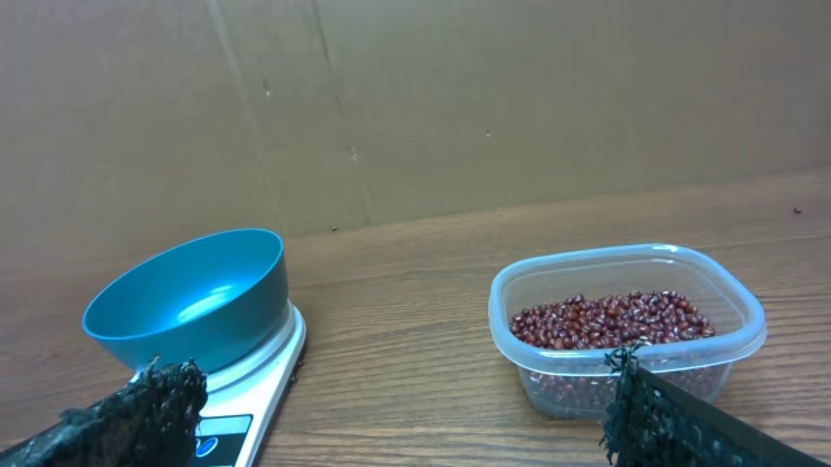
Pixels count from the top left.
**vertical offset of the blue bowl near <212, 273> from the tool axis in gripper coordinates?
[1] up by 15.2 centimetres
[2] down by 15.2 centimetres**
[2] down by 15.2 centimetres

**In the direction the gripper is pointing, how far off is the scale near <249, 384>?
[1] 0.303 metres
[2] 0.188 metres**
[2] 0.188 metres

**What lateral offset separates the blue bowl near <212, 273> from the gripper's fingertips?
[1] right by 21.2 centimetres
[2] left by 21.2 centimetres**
[2] left by 21.2 centimetres

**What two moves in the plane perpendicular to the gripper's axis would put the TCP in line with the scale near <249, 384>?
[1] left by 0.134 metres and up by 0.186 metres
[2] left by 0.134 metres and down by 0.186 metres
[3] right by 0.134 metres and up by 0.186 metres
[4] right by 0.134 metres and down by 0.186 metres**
[2] left by 0.134 metres and down by 0.186 metres

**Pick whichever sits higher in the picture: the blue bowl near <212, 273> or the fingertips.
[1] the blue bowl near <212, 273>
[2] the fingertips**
[1] the blue bowl near <212, 273>

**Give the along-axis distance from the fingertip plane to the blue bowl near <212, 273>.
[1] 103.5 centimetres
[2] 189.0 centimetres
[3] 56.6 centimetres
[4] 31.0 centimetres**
[4] 31.0 centimetres

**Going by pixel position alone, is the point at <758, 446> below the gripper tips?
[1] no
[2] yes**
[2] yes

